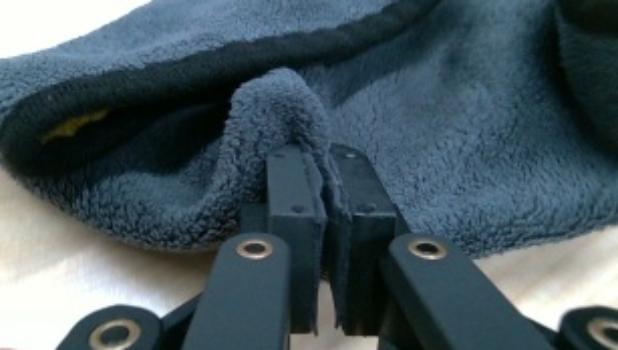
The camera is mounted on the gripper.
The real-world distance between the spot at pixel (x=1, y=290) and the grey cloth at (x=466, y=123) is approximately 13.2 cm.
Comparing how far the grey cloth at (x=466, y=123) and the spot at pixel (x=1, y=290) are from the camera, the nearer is the spot at pixel (x=1, y=290).
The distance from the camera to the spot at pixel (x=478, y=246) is 10.7 cm.
